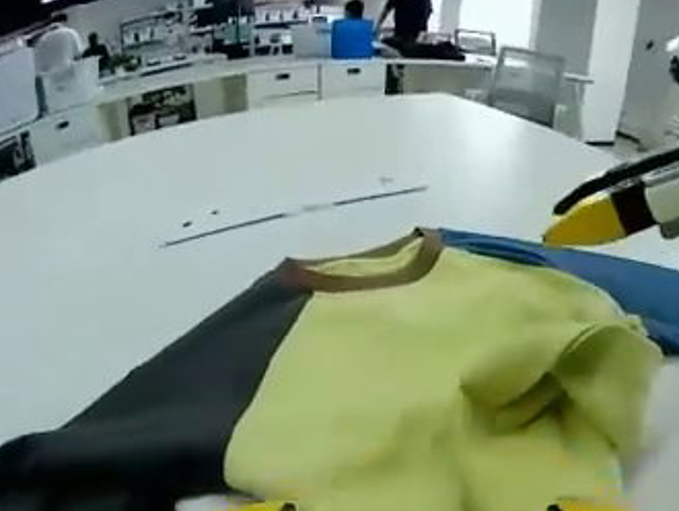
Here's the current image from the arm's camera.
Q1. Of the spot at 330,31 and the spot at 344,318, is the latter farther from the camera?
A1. nope

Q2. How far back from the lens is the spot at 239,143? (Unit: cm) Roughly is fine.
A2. approximately 71 cm

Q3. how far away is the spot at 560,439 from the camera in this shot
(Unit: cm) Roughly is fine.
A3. approximately 17 cm

